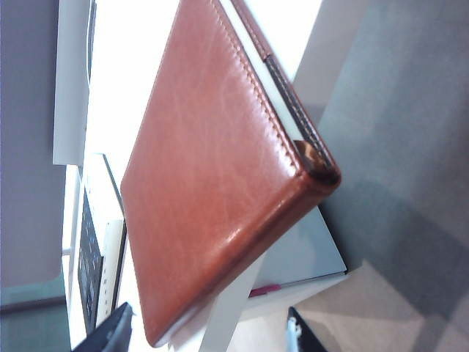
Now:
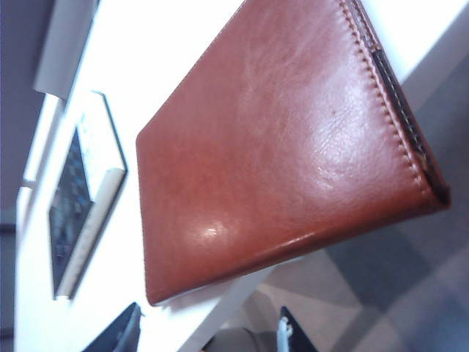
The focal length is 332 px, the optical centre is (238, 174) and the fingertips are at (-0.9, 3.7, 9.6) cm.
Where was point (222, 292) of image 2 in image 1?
[206, 321]
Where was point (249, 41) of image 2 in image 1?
[173, 76]
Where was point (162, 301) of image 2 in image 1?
[160, 339]
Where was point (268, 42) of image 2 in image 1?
[184, 73]
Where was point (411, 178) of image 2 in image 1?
[290, 166]
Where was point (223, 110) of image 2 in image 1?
[167, 144]
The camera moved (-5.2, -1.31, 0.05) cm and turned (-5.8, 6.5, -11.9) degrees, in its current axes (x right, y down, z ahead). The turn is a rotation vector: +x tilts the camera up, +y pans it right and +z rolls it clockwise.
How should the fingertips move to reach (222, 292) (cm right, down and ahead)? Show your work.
Same point in image 1: (206, 321)
Lens distortion: small
With the camera's turn undone = (206, 321) rotated by (5.8, -6.5, 11.9) degrees = (144, 272)
Disparity in x = 144 - 222 = -78 px
Pixels from centre = 144 - 238 = -94 px
Depth = (focal length * move right - pixels from centre * move ahead) / disparity = (332 * (-5.2) - (-94) * 0.05) / (-78) = (-1726.4 - (-4.7)) / (-78) = -1721.7 / (-78) = 22.1 cm
Right of the camera = (x - centre x) * depth / focal length = (222 - 238) * 22.1 / 332 = -1.1 cm
Down from the camera = (y - centre y) * depth / focal length = (292 - 174) * 22.1 / 332 = 7.9 cm
Offset = (right, down, depth) - fingertips = (-1.1, 7.9, 22.1) - (-0.9, 3.7, 9.6) = (-0.2, 4.2, 12.5) cm
Is that point where the fingertips would close? no
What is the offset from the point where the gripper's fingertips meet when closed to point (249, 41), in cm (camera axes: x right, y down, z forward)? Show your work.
Same point in image 1: (173, 76)
Lens distortion: small
With the camera's turn undone = (173, 76) rotated by (5.8, -6.5, 11.9) degrees = (157, 19)
Disparity in x = 157 - 249 = -92 px
Pixels from centre = 157 - 238 = -81 px
Depth = (focal length * move right - pixels from centre * move ahead) / disparity = (332 * (-5.2) - (-81) * 0.05) / (-92) = (-1726.4 - (-4.05)) / (-92) = -1722.35 / (-92) = 18.7 cm
Right of the camera = (x - centre x) * depth / focal length = (249 - 238) * 18.7 / 332 = 0.6 cm
Down from the camera = (y - centre y) * depth / focal length = (41 - 174) * 18.7 / 332 = -7.5 cm
Offset = (right, down, depth) - fingertips = (0.6, -7.5, 18.7) - (-0.9, 3.7, 9.6) = (1.5, -11.2, 9.1) cm
Is that point where the fingertips would close? no
